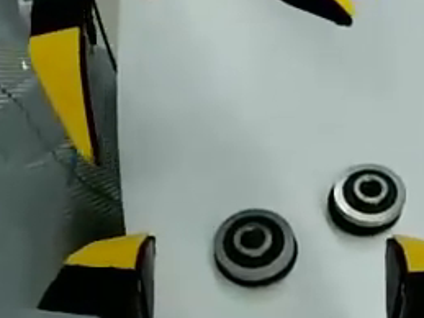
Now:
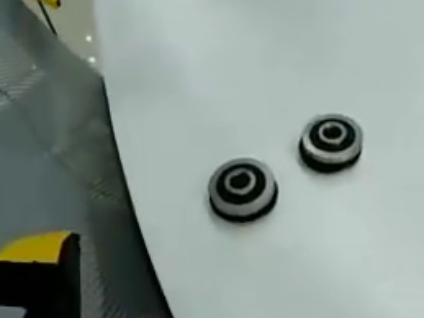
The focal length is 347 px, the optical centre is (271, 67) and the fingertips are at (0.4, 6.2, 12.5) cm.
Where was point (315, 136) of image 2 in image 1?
[349, 191]
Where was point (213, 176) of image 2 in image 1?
[221, 227]
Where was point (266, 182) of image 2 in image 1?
[284, 243]
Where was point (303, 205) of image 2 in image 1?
[326, 271]
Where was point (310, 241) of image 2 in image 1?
[329, 312]
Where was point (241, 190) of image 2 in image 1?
[253, 251]
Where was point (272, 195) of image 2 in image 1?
[290, 259]
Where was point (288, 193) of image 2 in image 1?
[310, 255]
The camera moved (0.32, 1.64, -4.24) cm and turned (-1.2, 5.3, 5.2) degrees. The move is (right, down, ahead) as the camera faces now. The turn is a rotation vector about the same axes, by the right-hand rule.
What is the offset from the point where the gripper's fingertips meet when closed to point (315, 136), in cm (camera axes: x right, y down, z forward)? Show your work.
In image 1: (349, 191)
Lens distortion: too large to triangulate
Depth by eye ≈ 23.3 cm
Right of the camera ≈ 3.0 cm
Down from the camera ≈ 4.8 cm
From the fingertips = (right, down, depth) − fingertips = (3.0, 4.8, 23.3) − (0.4, 6.2, 12.5) = (2.6, -1.4, 10.8) cm
Would closing now pinch that exact spot? no
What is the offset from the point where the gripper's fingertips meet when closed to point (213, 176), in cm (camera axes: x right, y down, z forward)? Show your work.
In image 1: (221, 227)
Lens distortion: too large to triangulate
Depth by eye ≈ 21.9 cm
Right of the camera ≈ -3.8 cm
Down from the camera ≈ 7.2 cm
From the fingertips = (right, down, depth) − fingertips = (-3.8, 7.2, 21.9) − (0.4, 6.2, 12.5) = (-4.2, 1.0, 9.4) cm
Would closing now pinch that exact spot? no
